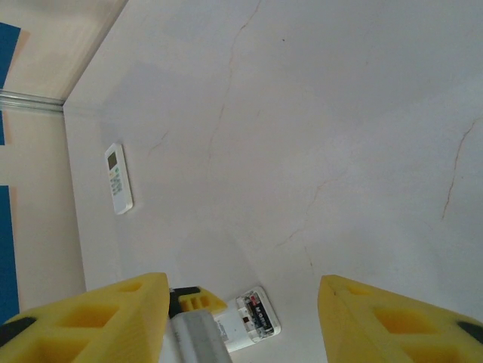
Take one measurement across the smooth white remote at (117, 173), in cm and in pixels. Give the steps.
Actual size: about 13.8 cm
Opposite edges: (112, 144), (124, 212)
Apparent size = sqrt((124 - 112)^2 + (212 - 144)^2) = 69 px
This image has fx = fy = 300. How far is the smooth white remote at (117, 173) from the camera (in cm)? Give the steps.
Distance from the camera = focal length * actual size / apparent size = 300 * 13.8 / 69 = 60.0 cm
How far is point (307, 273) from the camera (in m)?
0.296
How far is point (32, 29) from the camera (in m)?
0.601
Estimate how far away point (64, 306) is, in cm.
6.8
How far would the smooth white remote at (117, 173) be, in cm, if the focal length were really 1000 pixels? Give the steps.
Distance from the camera = focal length * actual size / apparent size = 1000 * 13.8 / 69 = 200.0 cm
